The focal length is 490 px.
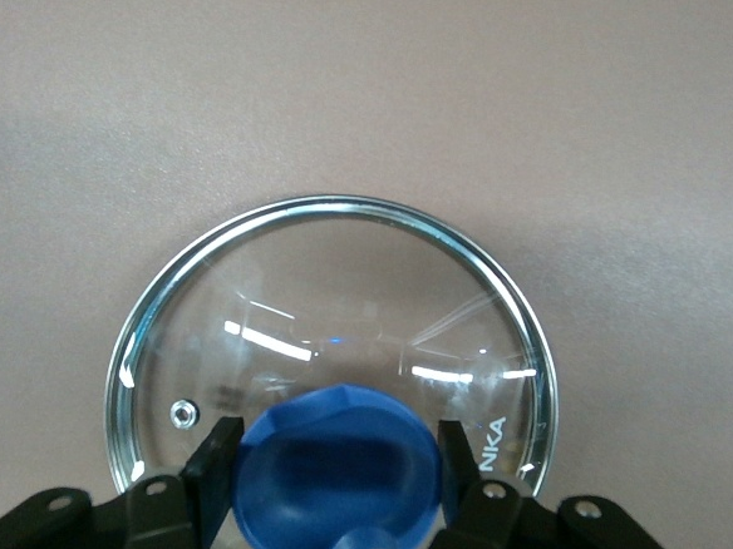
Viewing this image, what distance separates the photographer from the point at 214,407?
0.186 m

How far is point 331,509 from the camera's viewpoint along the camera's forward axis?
0.456ft

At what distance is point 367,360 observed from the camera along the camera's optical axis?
0.183m

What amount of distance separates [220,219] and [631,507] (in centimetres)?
20.6

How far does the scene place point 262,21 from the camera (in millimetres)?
180

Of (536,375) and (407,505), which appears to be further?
(536,375)

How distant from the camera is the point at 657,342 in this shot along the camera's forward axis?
0.194 meters

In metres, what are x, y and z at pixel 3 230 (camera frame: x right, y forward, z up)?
(-0.140, 0.187, 0.017)

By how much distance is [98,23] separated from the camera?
0.179m

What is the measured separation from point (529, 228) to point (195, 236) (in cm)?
12.9

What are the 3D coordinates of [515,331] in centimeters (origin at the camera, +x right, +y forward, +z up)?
(5.6, 18.4, -2.2)

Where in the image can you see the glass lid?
[343, 296]

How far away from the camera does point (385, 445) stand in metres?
0.141

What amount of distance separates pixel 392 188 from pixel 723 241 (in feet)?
0.438

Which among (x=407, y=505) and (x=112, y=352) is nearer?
(x=407, y=505)

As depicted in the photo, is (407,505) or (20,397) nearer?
(407,505)

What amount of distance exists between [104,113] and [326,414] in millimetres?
140

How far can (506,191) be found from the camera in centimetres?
18.7
